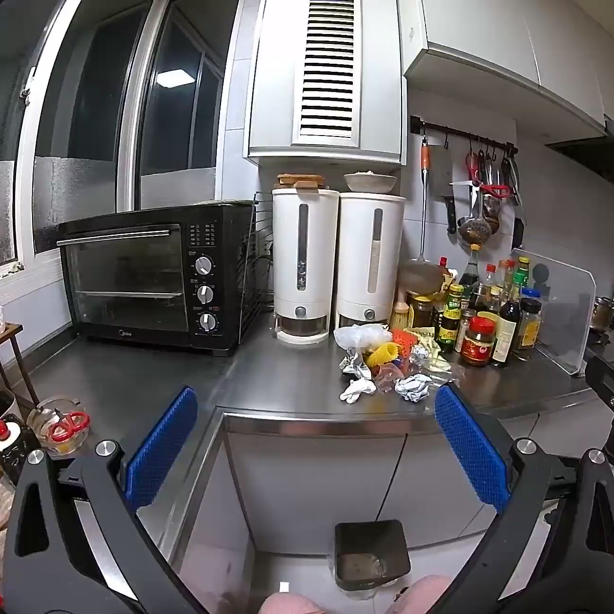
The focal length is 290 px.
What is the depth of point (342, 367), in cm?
61.6
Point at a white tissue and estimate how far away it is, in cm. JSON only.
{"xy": [350, 395], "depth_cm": 53.2}
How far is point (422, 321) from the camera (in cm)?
77.1
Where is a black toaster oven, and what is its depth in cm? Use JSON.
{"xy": [169, 276], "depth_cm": 60.5}
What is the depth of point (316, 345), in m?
0.758
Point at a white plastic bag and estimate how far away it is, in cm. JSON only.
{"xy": [366, 337], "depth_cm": 58.1}
